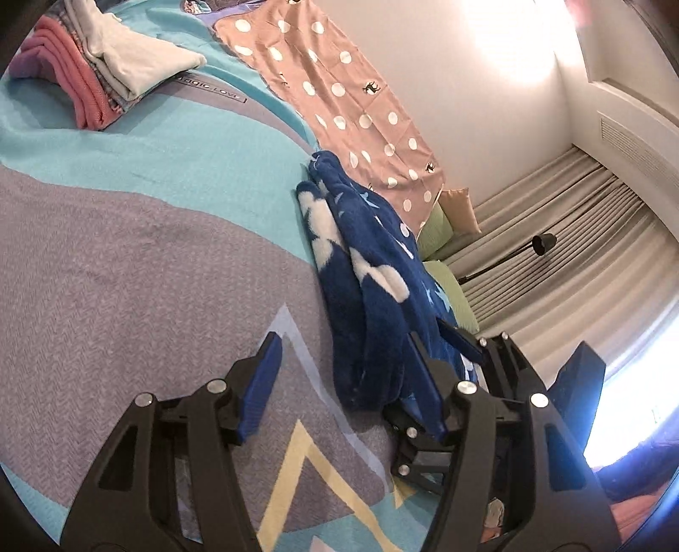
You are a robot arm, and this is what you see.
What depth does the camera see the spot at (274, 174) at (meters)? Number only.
0.242

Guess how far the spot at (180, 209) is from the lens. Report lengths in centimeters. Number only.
12.6

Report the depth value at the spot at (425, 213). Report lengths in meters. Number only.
1.480

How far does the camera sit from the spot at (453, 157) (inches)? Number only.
58.7

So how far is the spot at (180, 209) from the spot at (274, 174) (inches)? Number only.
5.3

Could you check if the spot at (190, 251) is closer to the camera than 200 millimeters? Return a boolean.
True

